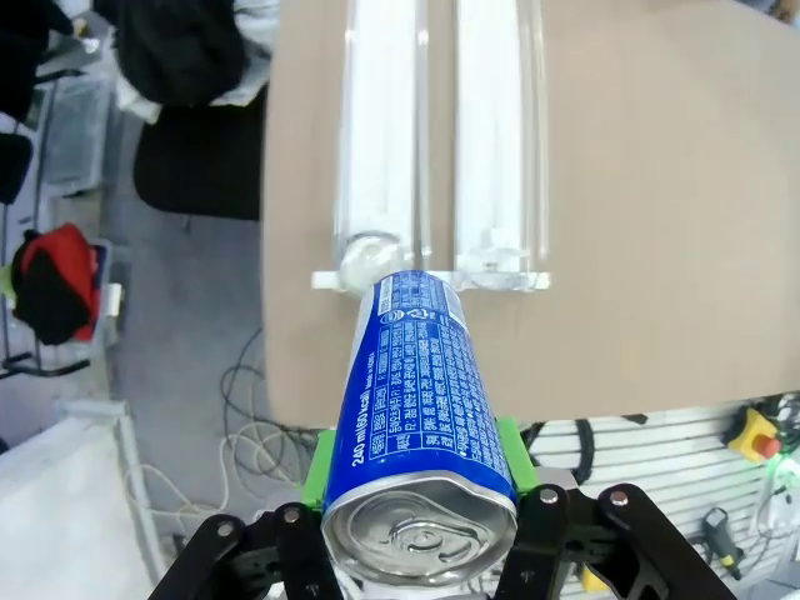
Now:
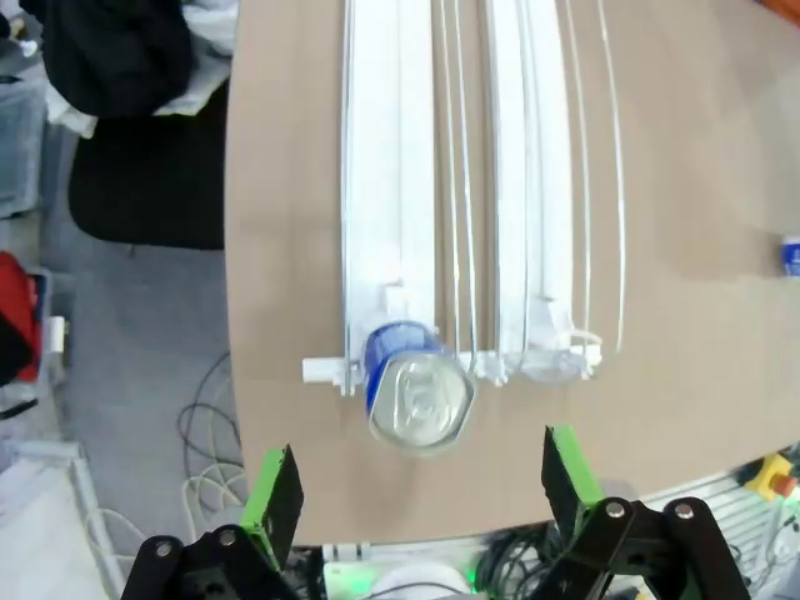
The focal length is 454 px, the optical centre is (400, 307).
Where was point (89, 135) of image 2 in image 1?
[154, 121]
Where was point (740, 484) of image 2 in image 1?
[725, 444]
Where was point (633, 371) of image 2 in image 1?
[580, 297]
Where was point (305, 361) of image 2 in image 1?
[314, 273]
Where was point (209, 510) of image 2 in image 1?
[242, 467]
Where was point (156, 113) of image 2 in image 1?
[213, 103]
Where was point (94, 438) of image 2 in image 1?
[140, 398]
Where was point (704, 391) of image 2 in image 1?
[654, 325]
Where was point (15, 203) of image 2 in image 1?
[80, 182]
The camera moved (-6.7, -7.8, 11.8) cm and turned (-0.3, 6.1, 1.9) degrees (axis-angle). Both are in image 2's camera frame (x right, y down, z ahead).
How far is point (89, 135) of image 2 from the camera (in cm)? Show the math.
Same point in image 1: (154, 121)
Lens distortion: too large to triangulate
Depth by eye: about 69.9 cm
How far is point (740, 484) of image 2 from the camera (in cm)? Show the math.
Same point in image 1: (725, 444)
Lens distortion: too large to triangulate
Depth by eye: about 59.0 cm
